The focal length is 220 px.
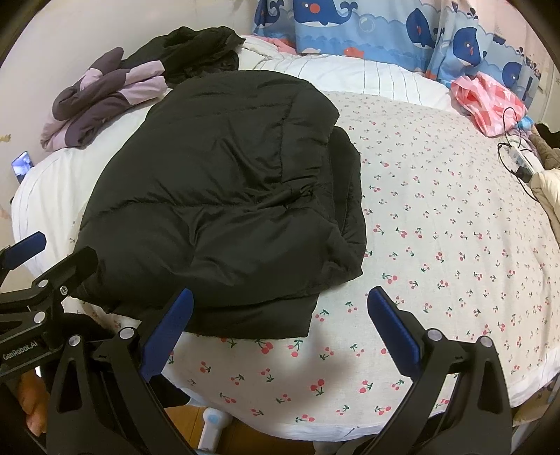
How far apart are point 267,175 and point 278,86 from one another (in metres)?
0.129

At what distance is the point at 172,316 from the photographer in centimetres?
8.3

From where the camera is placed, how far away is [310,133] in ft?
0.640

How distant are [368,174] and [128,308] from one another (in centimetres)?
37.9

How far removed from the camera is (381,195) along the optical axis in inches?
11.86

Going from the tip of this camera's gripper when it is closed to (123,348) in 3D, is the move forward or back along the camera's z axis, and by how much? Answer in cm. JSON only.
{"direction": "back", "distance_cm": 7.6}

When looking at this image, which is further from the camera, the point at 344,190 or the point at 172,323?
the point at 344,190

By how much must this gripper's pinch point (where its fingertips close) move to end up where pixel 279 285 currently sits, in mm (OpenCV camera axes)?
(0, 4, 19)

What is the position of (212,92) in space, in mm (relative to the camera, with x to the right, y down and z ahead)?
(-79, -163, 213)

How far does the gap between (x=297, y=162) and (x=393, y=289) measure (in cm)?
17.2

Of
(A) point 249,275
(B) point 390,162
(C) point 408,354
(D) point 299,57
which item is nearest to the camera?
(C) point 408,354

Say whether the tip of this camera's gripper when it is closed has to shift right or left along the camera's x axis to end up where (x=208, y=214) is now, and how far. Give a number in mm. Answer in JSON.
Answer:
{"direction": "left", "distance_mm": 51}

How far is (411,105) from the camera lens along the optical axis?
1.711 feet

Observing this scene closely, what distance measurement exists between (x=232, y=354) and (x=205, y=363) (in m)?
0.032

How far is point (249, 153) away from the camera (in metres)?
0.167

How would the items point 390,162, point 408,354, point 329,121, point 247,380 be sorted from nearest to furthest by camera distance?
point 408,354, point 247,380, point 329,121, point 390,162

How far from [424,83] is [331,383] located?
97.3 centimetres

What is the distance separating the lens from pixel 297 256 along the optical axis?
0.495 feet

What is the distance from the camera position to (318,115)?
0.202 metres

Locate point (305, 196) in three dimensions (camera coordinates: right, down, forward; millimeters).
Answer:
(23, -27, 186)

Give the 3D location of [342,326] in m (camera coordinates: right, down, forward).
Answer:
(0.063, 0.097, 0.191)

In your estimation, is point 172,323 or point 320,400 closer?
point 172,323

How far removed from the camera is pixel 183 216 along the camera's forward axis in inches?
5.70

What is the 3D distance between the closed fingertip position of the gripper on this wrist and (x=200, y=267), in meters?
0.051

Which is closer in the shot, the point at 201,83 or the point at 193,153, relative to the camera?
the point at 193,153

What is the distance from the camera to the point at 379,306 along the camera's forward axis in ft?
0.308

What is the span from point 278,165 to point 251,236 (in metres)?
0.069
